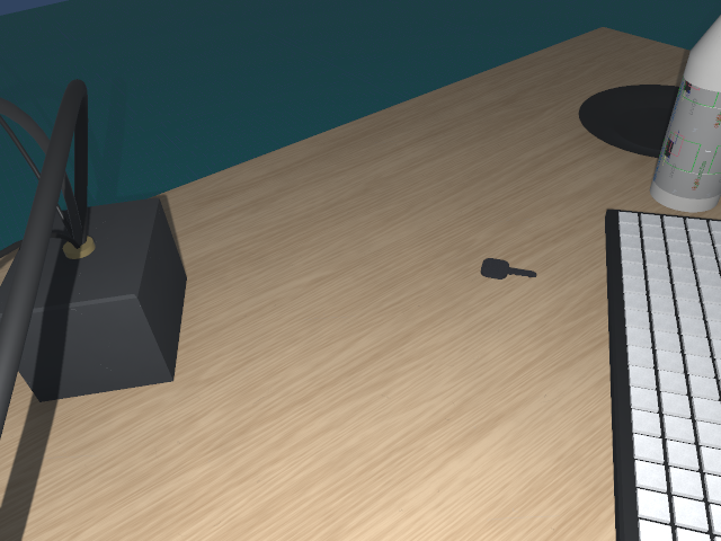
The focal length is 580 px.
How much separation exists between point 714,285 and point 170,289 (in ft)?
1.424

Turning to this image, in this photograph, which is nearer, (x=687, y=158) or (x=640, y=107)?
(x=687, y=158)

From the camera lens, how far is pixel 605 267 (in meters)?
0.510

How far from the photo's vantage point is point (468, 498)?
357mm

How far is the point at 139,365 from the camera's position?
1.400 feet

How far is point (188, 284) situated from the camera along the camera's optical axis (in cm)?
53.2

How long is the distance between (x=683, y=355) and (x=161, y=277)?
0.389 meters

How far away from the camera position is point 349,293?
507 mm

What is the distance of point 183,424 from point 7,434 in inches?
5.03

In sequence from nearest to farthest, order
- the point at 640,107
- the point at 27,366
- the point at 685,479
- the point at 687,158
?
the point at 685,479
the point at 27,366
the point at 687,158
the point at 640,107

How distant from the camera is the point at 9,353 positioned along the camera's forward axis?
18.3cm

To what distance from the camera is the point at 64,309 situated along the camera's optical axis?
1.260 feet

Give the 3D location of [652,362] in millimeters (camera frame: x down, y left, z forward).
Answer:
(64, -204, 406)

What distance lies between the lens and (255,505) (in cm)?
36.4

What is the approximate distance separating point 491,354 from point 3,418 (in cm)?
34.0

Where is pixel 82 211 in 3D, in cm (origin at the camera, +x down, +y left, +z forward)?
(-4.3, 20.1, 42.1)

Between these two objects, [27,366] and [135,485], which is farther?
[27,366]
